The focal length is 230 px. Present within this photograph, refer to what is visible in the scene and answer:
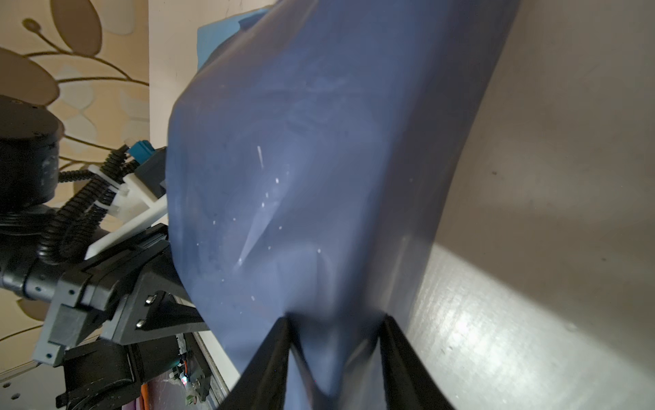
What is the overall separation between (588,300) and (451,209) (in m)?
0.058

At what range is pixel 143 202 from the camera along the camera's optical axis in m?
0.183

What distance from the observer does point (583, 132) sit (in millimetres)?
86

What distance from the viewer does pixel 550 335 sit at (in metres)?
0.097

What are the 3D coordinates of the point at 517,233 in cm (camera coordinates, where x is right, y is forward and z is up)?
(8.2, 10.1, -1.3)

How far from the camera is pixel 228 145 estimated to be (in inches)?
3.25

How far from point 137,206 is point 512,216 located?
0.818ft

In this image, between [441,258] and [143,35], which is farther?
[143,35]

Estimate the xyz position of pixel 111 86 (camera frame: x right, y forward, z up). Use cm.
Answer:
(-44.2, 46.0, 21.5)

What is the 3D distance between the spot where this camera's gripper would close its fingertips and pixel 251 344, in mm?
42

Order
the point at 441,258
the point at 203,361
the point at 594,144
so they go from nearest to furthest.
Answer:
the point at 594,144, the point at 441,258, the point at 203,361

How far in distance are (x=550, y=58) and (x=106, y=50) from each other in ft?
2.158

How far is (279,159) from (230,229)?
0.042 m

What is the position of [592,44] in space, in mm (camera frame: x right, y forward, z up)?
(94, 82, 53)

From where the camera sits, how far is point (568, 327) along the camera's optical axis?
94mm

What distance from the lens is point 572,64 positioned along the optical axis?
8.6cm

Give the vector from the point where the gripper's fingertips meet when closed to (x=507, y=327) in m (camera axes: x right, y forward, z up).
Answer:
(0.081, 0.012, -0.004)

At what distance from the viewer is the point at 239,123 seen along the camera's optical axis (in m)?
0.078

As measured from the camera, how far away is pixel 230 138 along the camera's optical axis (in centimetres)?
8.2

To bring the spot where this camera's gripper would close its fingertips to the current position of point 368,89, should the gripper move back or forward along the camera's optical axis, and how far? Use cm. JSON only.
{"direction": "back", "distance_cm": 3.9}

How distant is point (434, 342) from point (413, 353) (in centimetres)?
7.2

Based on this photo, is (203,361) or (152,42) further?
(152,42)

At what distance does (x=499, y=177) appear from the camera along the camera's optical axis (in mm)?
103

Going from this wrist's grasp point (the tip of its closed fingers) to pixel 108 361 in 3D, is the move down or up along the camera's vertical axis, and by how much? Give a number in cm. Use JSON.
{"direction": "down", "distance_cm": 17.5}

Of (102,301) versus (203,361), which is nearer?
(102,301)

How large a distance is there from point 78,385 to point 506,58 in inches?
22.64

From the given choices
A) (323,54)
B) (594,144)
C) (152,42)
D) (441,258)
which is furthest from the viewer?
(152,42)
